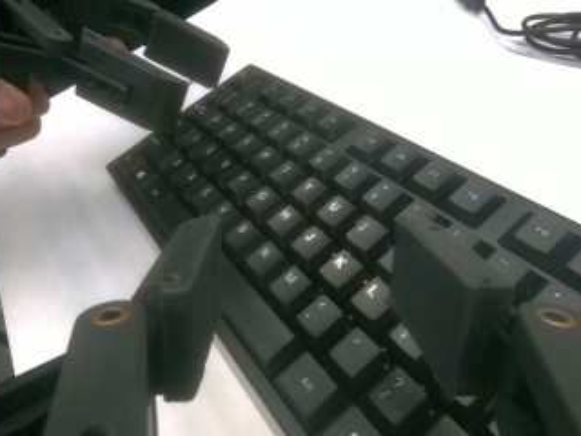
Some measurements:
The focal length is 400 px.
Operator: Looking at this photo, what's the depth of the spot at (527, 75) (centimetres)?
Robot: The spot at (527, 75) sits about 22.9 centimetres away.
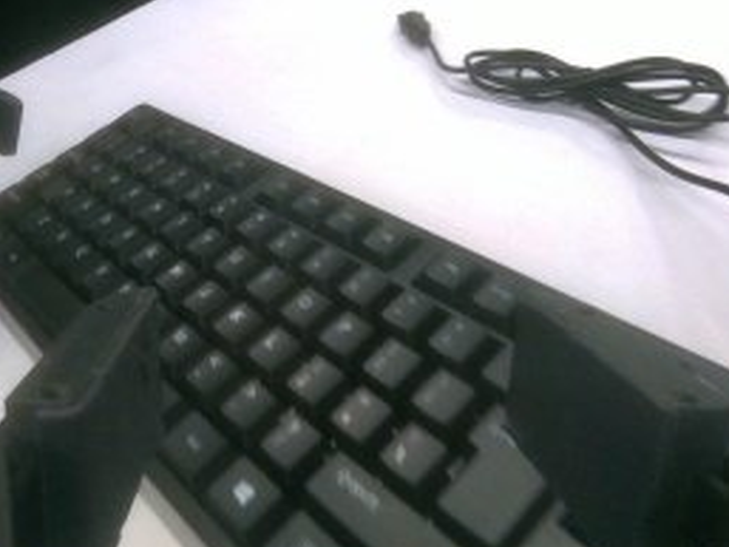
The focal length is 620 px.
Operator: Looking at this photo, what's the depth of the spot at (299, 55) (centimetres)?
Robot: The spot at (299, 55) sits about 38.7 centimetres away.
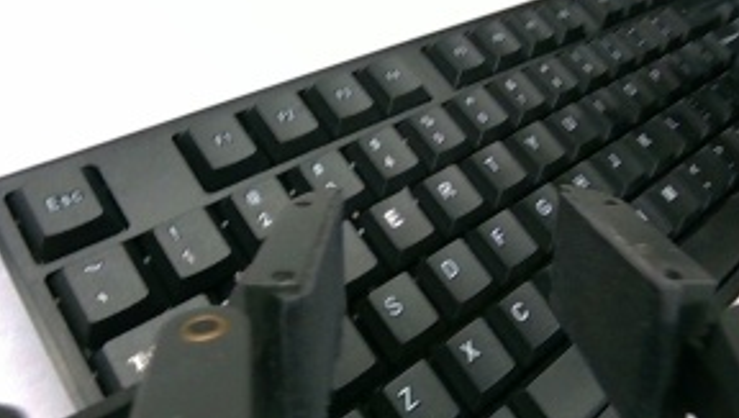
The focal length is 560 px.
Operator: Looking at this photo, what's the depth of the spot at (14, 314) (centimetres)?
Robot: The spot at (14, 314) sits about 12.9 centimetres away.
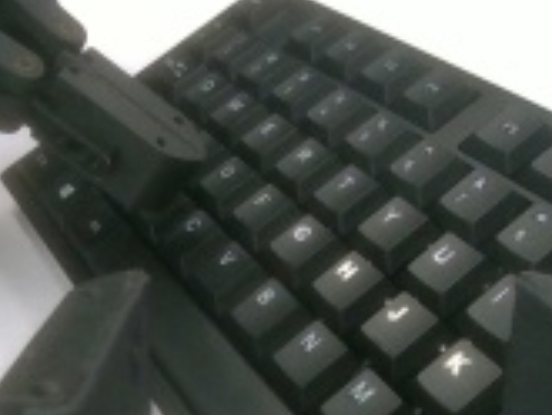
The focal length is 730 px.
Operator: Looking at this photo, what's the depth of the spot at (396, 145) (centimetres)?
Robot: The spot at (396, 145) sits about 20.5 centimetres away.
